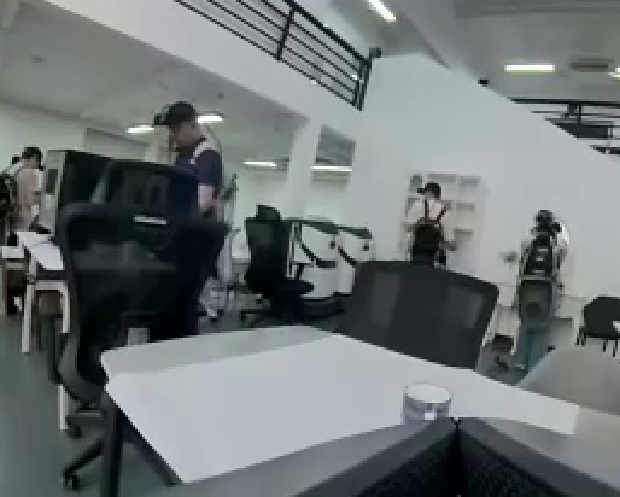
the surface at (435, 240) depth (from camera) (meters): 3.18
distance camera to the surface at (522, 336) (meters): 2.75
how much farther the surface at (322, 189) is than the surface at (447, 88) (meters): 2.92
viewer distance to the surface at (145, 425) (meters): 0.52
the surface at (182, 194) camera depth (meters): 1.13
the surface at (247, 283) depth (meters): 3.47
